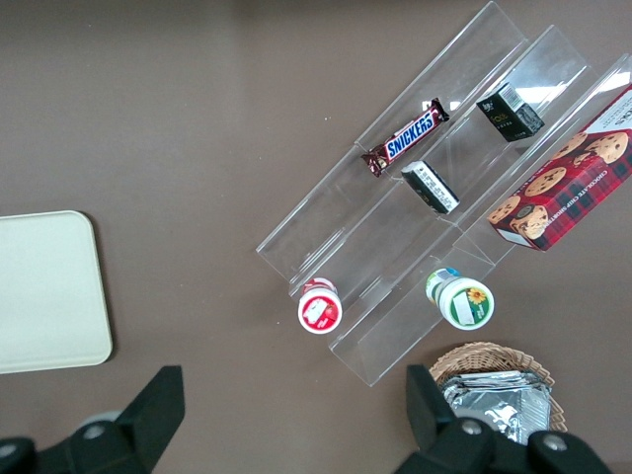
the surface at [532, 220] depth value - 39cm
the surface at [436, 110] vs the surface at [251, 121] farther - The surface at [251, 121]
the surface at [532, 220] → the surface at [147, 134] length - 54cm
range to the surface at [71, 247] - 61cm
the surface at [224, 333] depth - 64cm
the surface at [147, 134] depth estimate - 60cm
